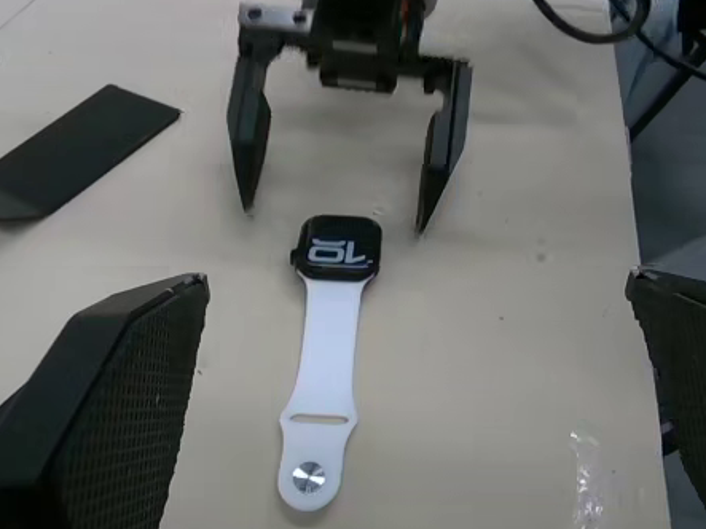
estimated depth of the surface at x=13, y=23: 0.434 metres
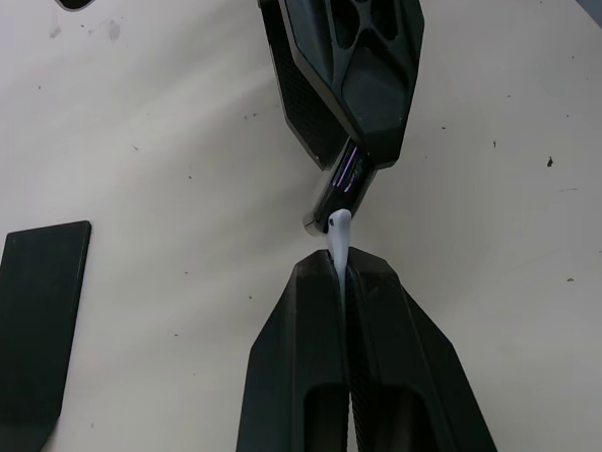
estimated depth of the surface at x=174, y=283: 0.183 metres
